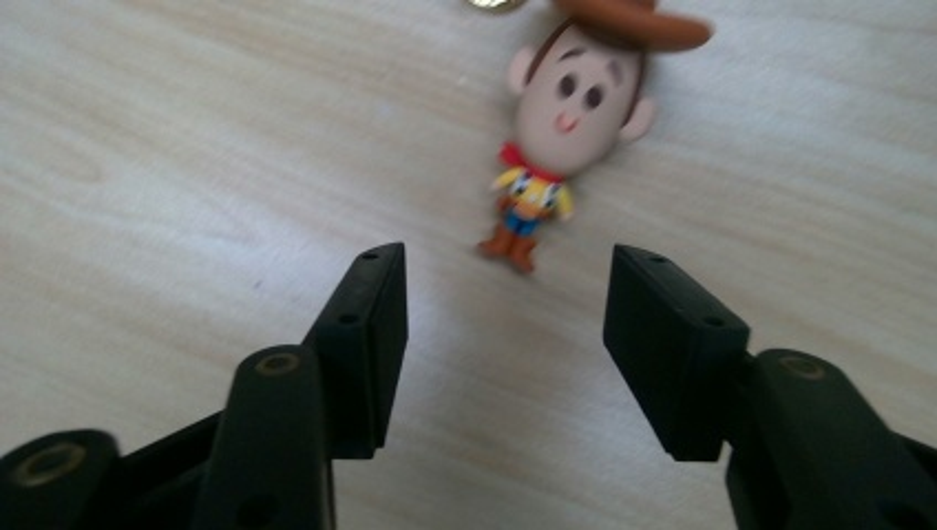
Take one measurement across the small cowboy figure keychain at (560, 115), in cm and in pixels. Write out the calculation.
Actual size ≈ 3.0 cm
Endpoints: (509, 82), (610, 149)
Apparent size = sqrt((610 - 509)^2 + (149 - 82)^2) = 121 px
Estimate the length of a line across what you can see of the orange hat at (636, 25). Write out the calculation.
Actual size ≈ 2.6 cm
Endpoints: (584, 25), (708, 25)
Apparent size = 708 - 584 = 124 px
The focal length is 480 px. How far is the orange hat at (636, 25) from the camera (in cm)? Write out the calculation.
Depth = focal length * actual size / apparent size = 480 * 2.6 / 124 = 10.1 cm
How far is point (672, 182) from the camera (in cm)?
12.9
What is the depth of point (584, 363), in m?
0.139
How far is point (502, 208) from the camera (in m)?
0.130
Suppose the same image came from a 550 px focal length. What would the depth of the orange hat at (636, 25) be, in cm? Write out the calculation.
Depth = focal length * actual size / apparent size = 550 * 2.6 / 124 = 11.5 cm
